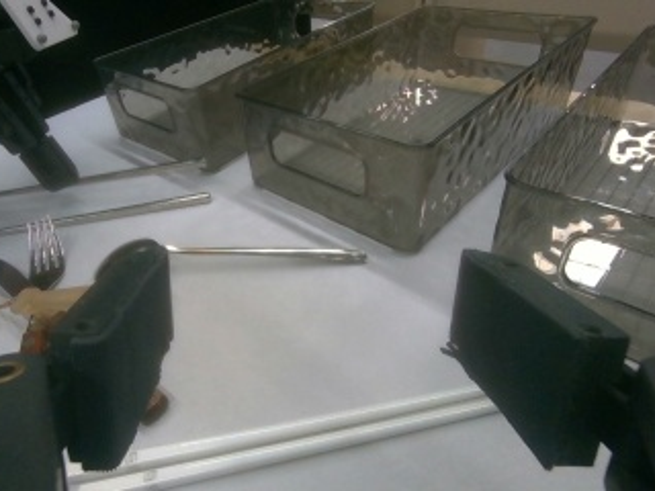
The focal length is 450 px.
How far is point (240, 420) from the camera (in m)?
0.21
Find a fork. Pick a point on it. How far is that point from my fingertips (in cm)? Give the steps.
Where the fingertips would meet: pixel (307, 271), depth ≈ 11.2 cm
Fork: pixel (48, 266), depth ≈ 31.1 cm
Forward = object depth − fingertip depth = 31.1 − 11.2 = 19.9 cm
Right of the fingertips ≈ -16.6 cm
Down from the fingertips ≈ 0.8 cm
Distance = √(forward² + right² + down²) = √(19.9² + (-16.6)² + 0.8²) = 25.9 cm
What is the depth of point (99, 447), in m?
0.07
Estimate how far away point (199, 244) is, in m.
0.32
